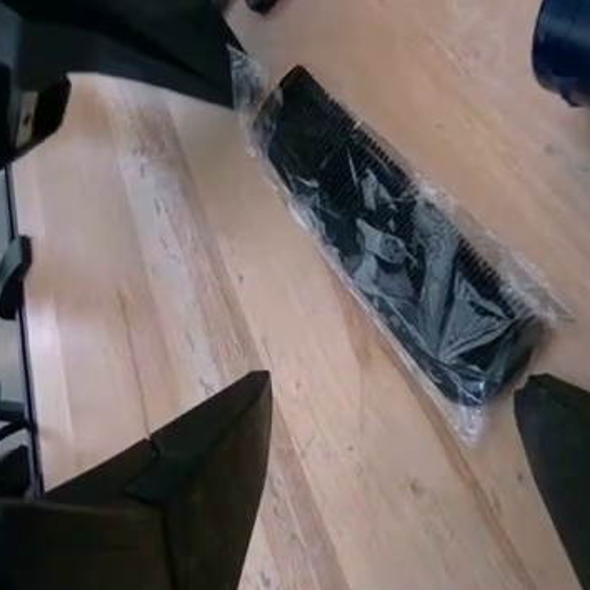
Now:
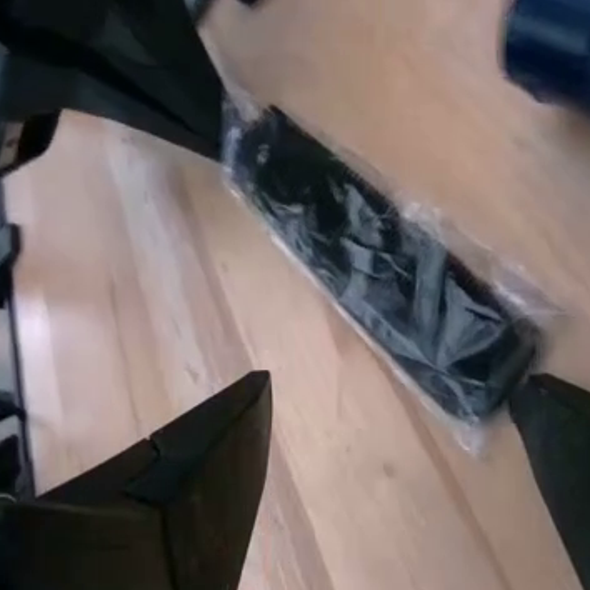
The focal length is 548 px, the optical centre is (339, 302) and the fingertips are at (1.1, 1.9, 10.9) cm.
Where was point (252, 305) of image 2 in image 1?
[268, 315]
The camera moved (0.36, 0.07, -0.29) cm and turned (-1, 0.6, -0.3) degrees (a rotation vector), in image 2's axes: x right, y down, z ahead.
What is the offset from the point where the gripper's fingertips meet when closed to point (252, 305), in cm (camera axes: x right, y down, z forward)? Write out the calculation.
Match in image 1: (268, 315)
Lens distortion: small
Corrected for the turn = (268, 315) rotated by (1, -0.6, 0.3) degrees = (262, 305)
Parallax in x = 262 − 252 = 10 px
Pixels from centre = 262 − 339 = -77 px
Depth = (focal length × move right − pixels from centre × move ahead) / parallax = (548 × 0.36 − (-77) × (-0.29)) / 10 = (197.28 − 22.33) / 10 = 174.95 / 10 = 17.5 cm
Right of the camera = (x − centre x) × depth / focal length = (252 − 339) × 17.5 / 548 = -2.8 cm
Down from the camera = (y − centre y) × depth / focal length = (305 − 302) × 17.5 / 548 = 0.1 cm
Offset = (right, down, depth) − fingertips = (-2.8, 0.1, 17.5) − (1.1, 1.9, 10.9) = (-3.9, -1.8, 6.6) cm
Between the fingers? no
